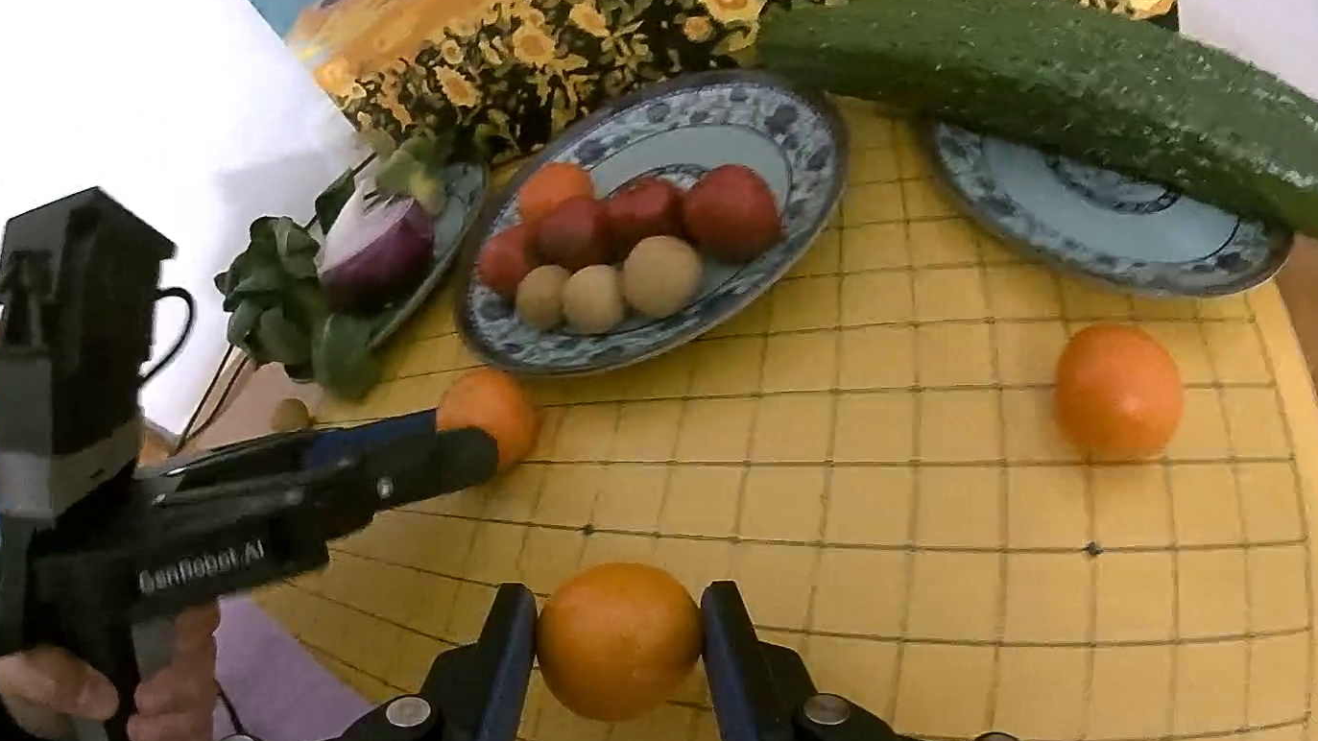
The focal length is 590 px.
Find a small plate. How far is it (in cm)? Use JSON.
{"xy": [1101, 254], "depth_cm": 12.4}
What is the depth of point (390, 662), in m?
0.193
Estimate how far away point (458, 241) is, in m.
0.272
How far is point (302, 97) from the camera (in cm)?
35.8
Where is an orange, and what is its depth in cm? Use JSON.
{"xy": [498, 410], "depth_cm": 19.1}
